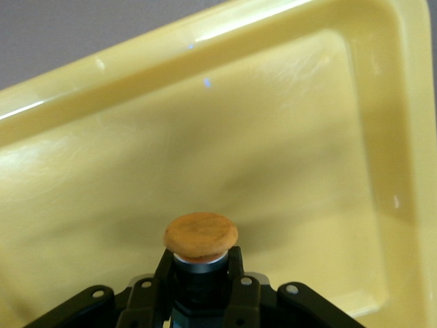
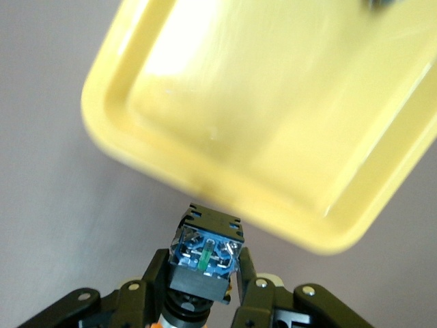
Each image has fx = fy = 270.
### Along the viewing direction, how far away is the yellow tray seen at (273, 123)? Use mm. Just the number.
231

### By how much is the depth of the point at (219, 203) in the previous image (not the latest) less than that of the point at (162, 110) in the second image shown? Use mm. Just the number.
31

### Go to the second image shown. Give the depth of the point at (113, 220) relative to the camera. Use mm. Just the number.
232

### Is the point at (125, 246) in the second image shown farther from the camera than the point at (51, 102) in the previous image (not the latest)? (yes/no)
Yes

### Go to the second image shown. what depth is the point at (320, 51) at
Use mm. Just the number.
219

